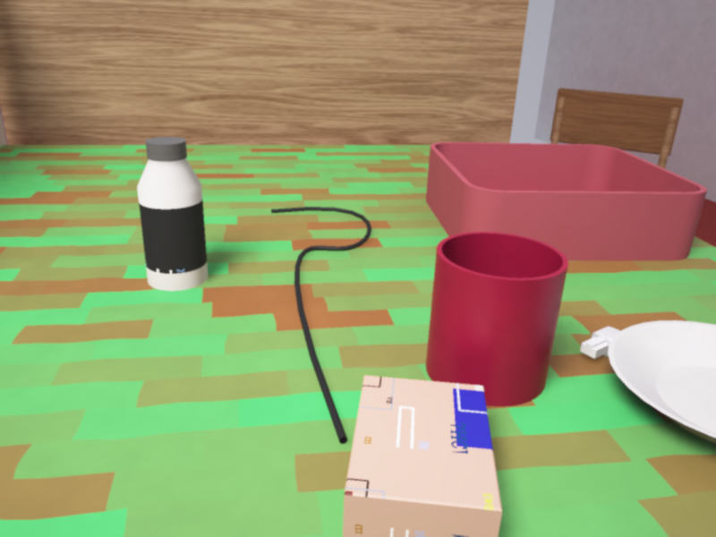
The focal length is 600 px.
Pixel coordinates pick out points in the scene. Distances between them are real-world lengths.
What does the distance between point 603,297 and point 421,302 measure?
0.158 m

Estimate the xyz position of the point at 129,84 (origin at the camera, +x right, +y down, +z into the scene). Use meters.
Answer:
(-0.381, -0.307, 1.008)

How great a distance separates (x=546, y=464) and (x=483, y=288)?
0.098 m

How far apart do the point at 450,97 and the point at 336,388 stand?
0.848 meters

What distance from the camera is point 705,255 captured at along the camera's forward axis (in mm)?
610

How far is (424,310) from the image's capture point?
47.7cm

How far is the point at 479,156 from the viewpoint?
75.6cm

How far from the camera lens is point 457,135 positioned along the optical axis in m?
1.137

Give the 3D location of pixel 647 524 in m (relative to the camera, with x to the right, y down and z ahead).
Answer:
(0.136, 0.120, 0.283)

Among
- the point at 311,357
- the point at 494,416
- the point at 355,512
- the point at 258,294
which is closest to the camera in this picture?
the point at 355,512

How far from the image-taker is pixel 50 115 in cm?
100.7

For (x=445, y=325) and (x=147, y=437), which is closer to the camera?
(x=147, y=437)

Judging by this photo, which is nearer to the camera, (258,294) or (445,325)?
(445,325)

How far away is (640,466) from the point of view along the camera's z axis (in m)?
0.319

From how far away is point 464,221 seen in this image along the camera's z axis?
0.580 m

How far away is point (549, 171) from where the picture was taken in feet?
2.536

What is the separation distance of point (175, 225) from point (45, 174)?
1.420 feet

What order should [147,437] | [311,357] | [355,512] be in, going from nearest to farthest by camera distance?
[355,512] → [147,437] → [311,357]

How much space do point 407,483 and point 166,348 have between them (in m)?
0.216

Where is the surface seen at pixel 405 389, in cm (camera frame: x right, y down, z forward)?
(2.6, 6.5, 32.5)

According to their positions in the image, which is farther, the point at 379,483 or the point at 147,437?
the point at 147,437

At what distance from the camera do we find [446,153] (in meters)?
0.750

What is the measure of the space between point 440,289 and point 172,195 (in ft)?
0.745
